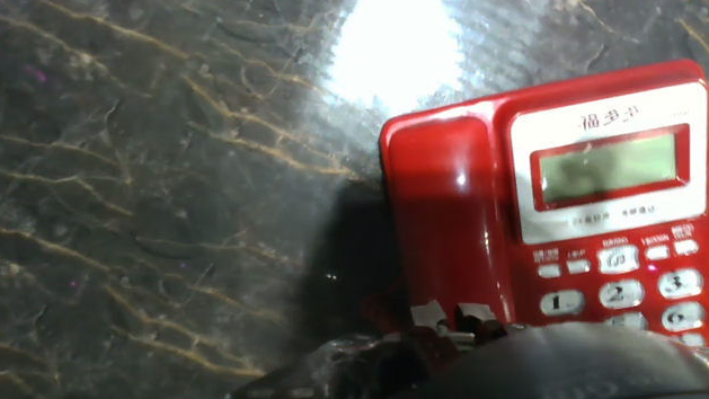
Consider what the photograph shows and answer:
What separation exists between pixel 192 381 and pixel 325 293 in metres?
0.111

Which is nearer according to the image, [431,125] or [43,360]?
[431,125]

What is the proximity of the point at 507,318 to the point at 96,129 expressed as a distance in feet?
0.901

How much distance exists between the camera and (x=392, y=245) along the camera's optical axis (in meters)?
0.327

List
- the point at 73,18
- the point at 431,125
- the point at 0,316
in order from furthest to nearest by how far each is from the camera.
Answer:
the point at 0,316 → the point at 73,18 → the point at 431,125

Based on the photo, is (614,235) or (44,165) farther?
(44,165)

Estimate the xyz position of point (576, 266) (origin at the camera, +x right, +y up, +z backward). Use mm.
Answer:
(116, -35, -266)

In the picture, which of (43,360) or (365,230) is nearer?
(365,230)

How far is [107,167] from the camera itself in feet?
1.090

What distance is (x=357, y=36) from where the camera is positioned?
31.1cm

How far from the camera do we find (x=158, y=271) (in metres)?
0.339

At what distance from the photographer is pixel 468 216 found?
25.9cm

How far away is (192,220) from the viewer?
333 millimetres

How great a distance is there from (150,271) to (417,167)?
0.196 metres

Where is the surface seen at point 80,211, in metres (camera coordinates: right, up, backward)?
(-0.179, -0.008, -0.337)

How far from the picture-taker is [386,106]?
31.6cm

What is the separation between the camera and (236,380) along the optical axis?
346 mm

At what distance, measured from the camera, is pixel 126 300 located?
34.3 cm

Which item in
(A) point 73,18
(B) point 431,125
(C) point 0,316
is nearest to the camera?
(B) point 431,125

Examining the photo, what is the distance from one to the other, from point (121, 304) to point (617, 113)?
318 mm

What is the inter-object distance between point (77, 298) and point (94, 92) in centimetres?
13.6

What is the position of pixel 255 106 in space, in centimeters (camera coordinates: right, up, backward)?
(-6.2, 5.8, -32.1)

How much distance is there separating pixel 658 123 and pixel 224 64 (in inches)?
9.55
